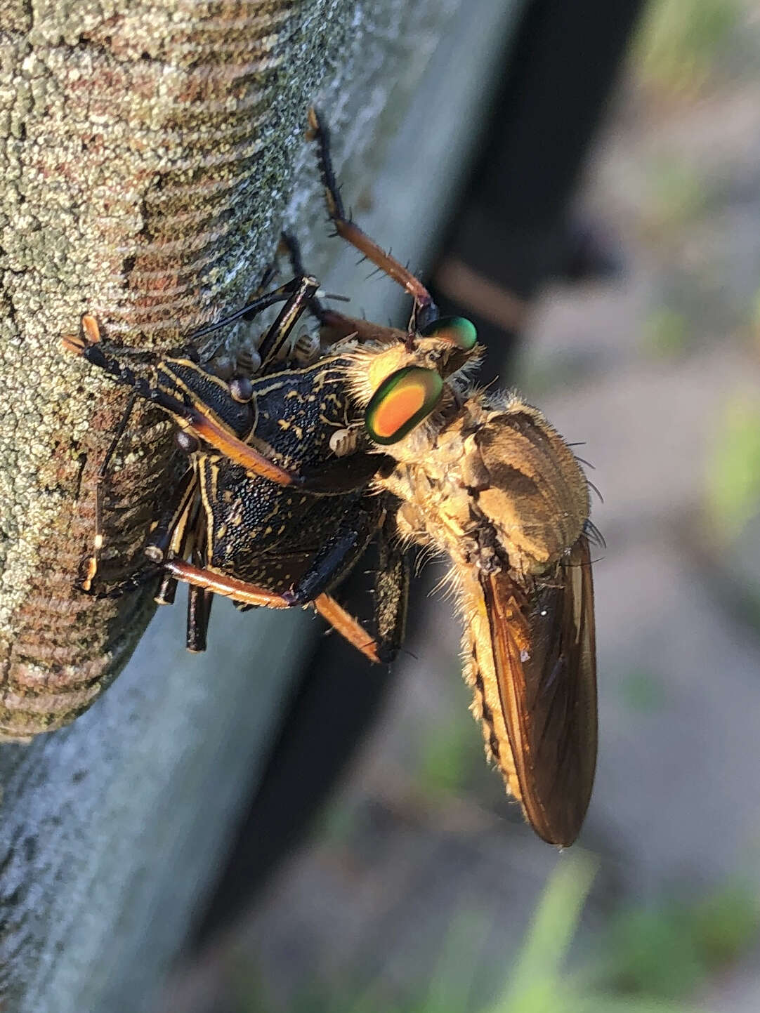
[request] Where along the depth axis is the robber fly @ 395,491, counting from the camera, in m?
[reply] I'd estimate 0.067 m.
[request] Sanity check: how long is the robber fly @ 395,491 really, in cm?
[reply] About 2.9 cm.
